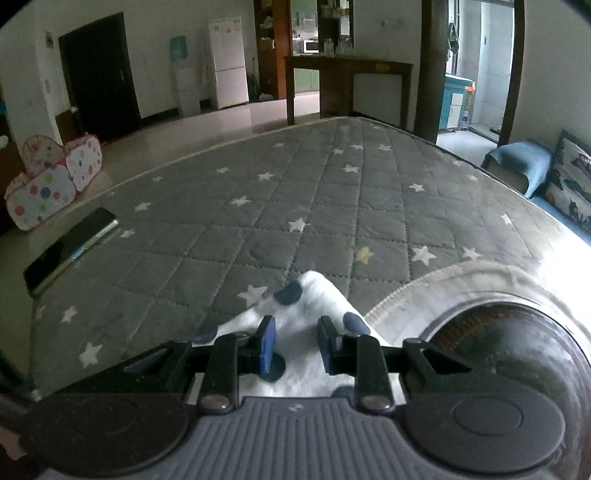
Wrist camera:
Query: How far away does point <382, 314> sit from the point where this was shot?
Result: 204 millimeters.
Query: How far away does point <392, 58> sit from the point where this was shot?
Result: 1821 millimeters.
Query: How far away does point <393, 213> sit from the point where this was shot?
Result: 299 millimeters.
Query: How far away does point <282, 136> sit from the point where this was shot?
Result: 506 millimeters.
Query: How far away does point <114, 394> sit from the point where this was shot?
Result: 50 millimeters.
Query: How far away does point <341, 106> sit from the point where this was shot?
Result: 2471 millimeters.
